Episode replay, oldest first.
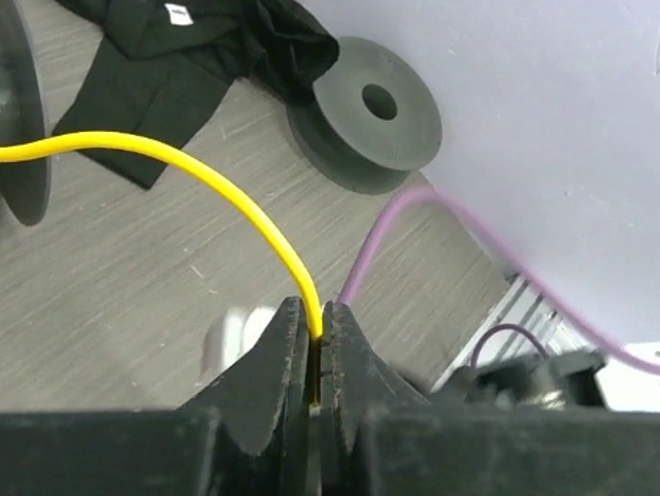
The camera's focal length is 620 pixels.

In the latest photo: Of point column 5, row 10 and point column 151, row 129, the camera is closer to point column 5, row 10.
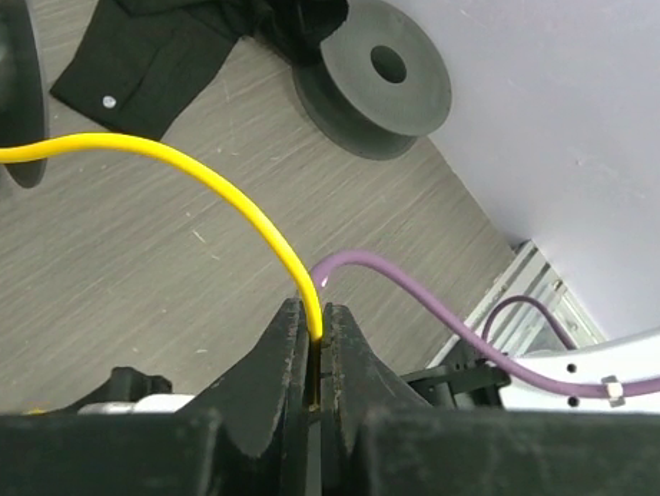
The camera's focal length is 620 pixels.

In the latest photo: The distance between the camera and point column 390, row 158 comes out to 32 inches.
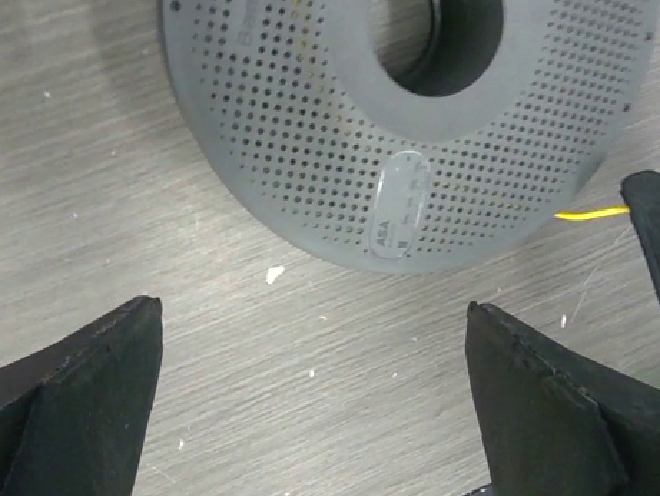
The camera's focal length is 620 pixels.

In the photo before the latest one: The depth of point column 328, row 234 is 28 inches.
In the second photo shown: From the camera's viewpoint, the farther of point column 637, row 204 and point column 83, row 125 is point column 637, row 204.
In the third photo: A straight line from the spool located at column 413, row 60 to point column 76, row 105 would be 6 inches long.
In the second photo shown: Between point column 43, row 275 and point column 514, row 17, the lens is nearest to point column 43, row 275.
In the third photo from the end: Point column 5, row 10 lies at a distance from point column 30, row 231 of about 8 inches.
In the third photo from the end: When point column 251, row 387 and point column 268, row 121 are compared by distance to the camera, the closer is point column 251, row 387.
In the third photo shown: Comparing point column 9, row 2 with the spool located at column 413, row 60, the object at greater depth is the spool located at column 413, row 60.
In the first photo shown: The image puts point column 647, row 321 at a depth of 33 inches.
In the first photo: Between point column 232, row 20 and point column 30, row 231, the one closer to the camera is point column 30, row 231.
